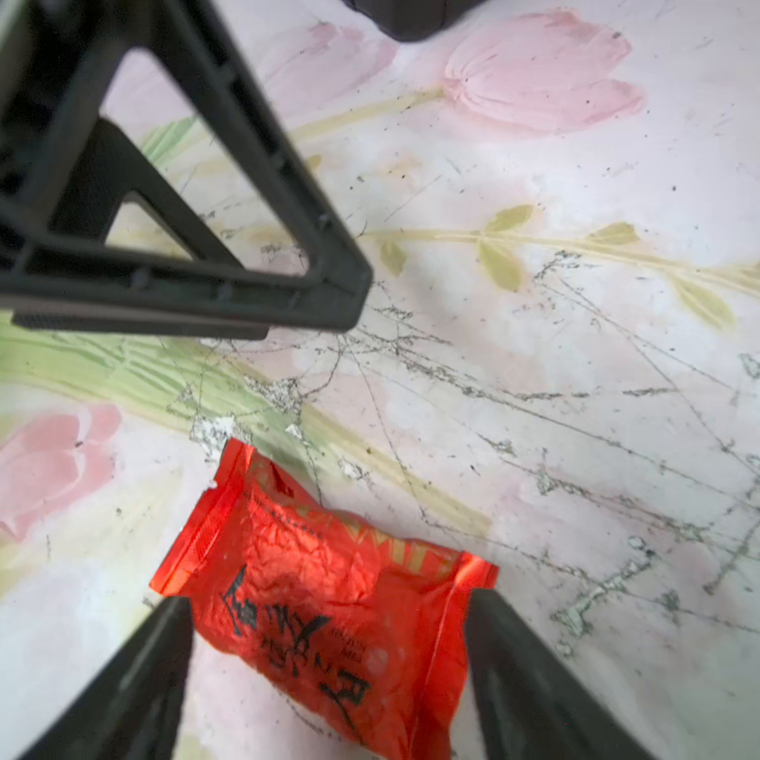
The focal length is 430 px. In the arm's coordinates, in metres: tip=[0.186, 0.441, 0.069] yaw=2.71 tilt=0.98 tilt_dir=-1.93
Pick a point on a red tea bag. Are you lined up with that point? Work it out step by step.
Red tea bag: pixel (315, 558)
Going straight down, the gripper lands at: (336, 617)
Error right in the image ≈ -0.005 m
Error up in the image ≈ 0.013 m
Image right, in the arm's axes = (cos(yaw), sin(yaw)) = (cos(2.71), sin(2.71)) = (-0.908, 0.418)
Image up, in the arm's axes = (-sin(yaw), cos(yaw)) = (-0.418, -0.908)
Move = error right × image right + error up × image up = -0.005 × (-0.908, 0.418) + 0.013 × (-0.418, -0.908) = (-0.001, -0.014) m
New position = tip + move = (0.186, 0.441) + (-0.001, -0.014) = (0.185, 0.427) m
Length of the move = √((-0.001)² + (-0.014)²) = 0.014 m
Lined up (within 0.02 m)? 0.014 < 0.02, so yes
